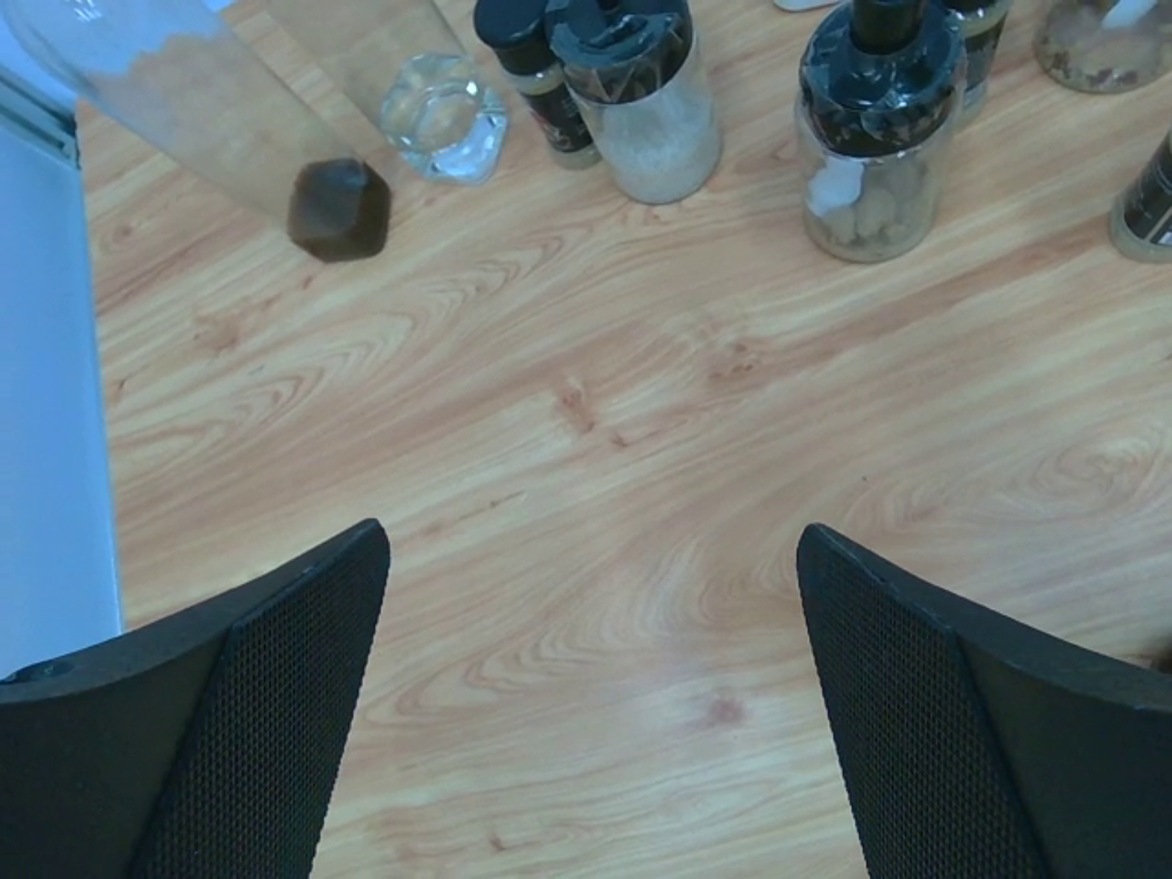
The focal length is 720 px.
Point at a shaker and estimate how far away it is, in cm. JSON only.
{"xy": [629, 54], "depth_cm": 29.4}
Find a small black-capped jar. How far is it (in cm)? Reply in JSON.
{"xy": [499, 28], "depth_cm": 32.4}
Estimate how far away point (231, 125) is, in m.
0.341
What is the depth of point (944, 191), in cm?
35.2
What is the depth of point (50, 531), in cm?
48.3
